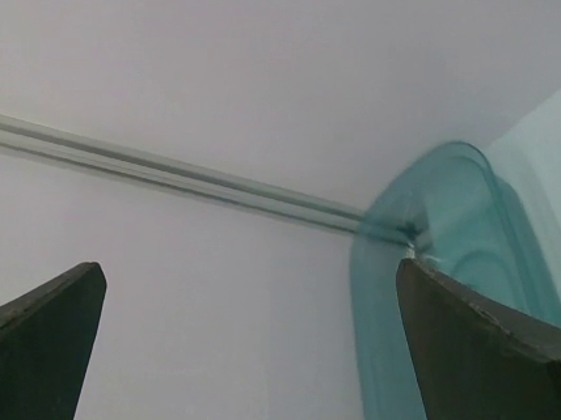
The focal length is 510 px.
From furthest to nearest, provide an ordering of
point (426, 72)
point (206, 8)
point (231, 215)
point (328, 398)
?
point (231, 215)
point (328, 398)
point (426, 72)
point (206, 8)

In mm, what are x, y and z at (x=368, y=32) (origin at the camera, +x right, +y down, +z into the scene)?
(82, -165, 478)

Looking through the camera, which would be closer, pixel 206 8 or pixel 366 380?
pixel 206 8

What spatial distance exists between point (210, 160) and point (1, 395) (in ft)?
1.817

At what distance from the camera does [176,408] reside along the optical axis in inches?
20.07

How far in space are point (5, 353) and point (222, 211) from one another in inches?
22.55

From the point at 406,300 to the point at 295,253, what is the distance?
536mm

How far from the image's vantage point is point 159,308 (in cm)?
55.7

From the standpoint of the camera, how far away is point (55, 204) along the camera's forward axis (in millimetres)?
566

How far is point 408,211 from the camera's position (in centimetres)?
69.5

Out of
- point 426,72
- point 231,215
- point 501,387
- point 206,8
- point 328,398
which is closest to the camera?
point 501,387

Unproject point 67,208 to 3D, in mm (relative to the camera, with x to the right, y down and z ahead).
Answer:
(-242, -1, 569)

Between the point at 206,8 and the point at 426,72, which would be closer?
the point at 206,8

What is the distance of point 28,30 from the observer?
0.468 metres

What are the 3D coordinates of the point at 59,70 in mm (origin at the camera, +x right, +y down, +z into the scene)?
(-226, -143, 510)

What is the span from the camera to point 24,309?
0.101 meters

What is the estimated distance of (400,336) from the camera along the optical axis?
0.639m

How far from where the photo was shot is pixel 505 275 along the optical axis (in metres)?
0.548

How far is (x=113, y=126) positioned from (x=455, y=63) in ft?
1.225

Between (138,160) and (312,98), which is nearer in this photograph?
(312,98)

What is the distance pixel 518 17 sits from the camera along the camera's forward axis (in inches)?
18.51

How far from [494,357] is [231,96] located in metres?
0.481

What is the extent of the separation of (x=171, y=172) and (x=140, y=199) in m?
0.050
